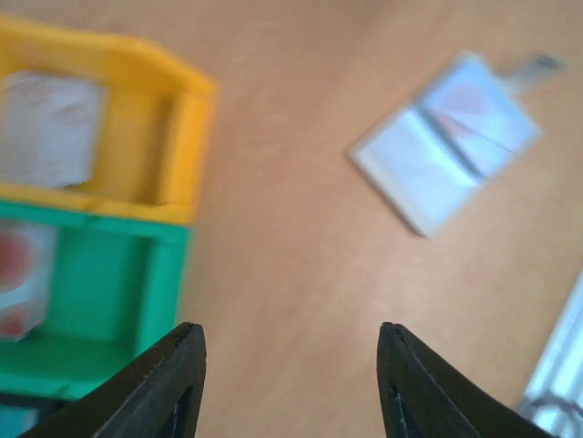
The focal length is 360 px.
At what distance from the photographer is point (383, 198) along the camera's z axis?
32.9cm

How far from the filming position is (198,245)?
314mm

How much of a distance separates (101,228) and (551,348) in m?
0.409

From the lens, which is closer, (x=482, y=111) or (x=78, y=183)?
(x=78, y=183)

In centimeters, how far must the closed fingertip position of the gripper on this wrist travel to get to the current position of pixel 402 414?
3.1

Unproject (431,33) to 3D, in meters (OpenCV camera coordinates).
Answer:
(0.135, -0.173, 0.335)

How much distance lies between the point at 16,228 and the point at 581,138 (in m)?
0.510

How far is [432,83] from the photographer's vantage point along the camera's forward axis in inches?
13.18

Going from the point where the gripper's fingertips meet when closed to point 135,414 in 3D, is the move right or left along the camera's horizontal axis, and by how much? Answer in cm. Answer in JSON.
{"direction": "left", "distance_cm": 2.6}

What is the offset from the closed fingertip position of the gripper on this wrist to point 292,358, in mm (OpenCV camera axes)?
(3, 93, 223)

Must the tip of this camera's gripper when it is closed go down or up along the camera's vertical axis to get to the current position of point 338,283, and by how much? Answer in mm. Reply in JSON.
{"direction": "down", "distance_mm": 27}

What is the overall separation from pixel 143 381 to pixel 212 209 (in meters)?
0.259

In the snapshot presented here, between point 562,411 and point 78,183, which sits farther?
point 562,411

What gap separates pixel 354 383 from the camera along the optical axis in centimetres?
32.3

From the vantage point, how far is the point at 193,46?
31.7 cm

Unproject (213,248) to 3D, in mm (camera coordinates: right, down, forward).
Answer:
(-66, 28, 315)

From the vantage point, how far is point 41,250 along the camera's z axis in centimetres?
27.6

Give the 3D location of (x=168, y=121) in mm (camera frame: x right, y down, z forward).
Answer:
(-105, -82, 311)

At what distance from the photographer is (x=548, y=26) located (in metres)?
0.346

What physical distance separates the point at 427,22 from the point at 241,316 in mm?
323

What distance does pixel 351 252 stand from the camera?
0.325 m

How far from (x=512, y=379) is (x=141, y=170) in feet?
1.289

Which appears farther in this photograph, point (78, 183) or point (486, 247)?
point (486, 247)

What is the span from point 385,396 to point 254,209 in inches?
9.45

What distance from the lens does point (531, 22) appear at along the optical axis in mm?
344
